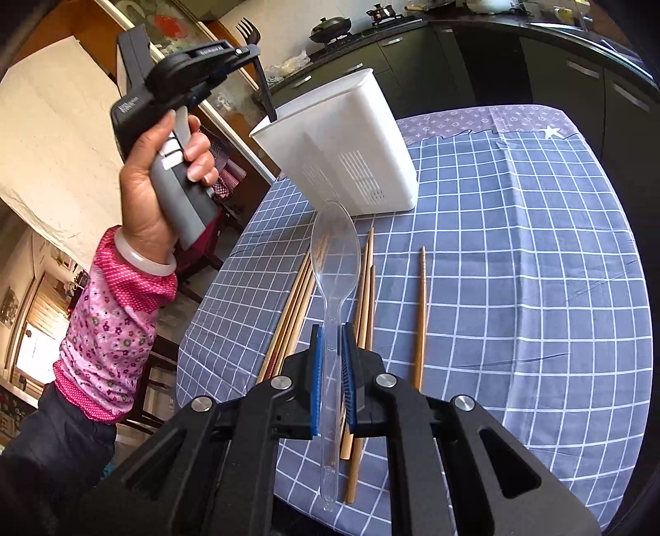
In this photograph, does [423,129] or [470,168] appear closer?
[470,168]

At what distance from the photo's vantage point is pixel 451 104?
1.371m

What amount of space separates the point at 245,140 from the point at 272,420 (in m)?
1.421

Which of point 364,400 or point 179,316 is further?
point 179,316

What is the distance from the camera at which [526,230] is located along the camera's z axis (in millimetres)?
187

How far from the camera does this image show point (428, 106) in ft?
4.651

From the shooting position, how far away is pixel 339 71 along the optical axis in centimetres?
124.1

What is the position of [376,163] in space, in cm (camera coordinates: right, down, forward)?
(4.8, -10.7, 23.1)

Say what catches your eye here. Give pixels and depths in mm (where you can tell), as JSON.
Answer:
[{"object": "grey checked tablecloth", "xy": [516, 268], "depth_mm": 179}, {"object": "holder", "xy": [351, 157], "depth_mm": 233}, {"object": "clear plastic spoon", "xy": [334, 256]}]

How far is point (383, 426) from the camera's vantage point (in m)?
0.067

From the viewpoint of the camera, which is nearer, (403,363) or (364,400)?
(364,400)

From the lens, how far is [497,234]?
0.671 ft

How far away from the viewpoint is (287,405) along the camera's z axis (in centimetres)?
7.4

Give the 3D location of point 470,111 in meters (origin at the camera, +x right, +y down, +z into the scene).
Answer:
(0.245, -0.276, 0.322)

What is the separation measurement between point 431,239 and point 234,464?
0.250 metres

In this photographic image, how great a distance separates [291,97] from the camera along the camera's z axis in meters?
1.394

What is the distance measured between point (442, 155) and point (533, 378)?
0.295m

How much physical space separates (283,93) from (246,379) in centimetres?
172.1
